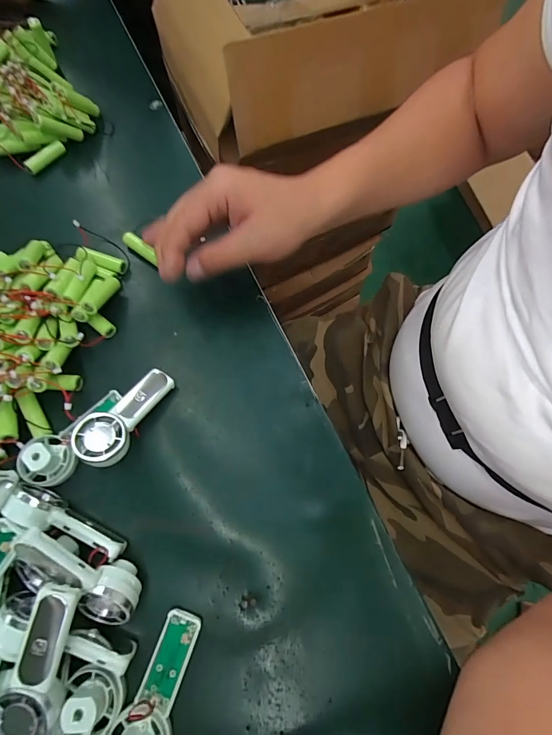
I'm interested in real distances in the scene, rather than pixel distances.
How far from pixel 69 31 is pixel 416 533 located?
3.018 feet

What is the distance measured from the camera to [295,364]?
1.127 feet

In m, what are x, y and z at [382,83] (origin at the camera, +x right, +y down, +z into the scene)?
(0.121, -0.323, 0.406)

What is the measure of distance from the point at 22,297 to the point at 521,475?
45.3 centimetres

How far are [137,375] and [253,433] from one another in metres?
0.123

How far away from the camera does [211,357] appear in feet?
1.133

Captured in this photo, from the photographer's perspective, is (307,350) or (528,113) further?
(307,350)

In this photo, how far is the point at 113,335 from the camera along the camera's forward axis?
1.131 feet

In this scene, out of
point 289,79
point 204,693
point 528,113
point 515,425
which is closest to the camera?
point 204,693

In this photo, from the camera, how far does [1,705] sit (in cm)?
20.8

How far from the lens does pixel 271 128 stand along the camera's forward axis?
1.299ft

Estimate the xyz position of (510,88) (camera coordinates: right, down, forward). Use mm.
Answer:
(204, -243, 312)

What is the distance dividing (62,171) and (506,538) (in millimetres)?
648

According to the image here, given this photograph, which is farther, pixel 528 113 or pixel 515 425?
pixel 528 113

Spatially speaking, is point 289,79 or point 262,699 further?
point 289,79

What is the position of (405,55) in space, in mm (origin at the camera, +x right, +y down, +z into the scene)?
(140, -339, 388)

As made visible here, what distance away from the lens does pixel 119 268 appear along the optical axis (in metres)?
0.366

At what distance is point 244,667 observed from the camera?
25.5 centimetres

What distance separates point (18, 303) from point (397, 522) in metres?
0.457

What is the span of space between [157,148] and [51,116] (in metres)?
0.430

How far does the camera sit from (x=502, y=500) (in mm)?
362

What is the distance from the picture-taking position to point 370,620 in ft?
0.879

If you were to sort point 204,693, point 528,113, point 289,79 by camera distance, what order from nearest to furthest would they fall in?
point 204,693, point 528,113, point 289,79
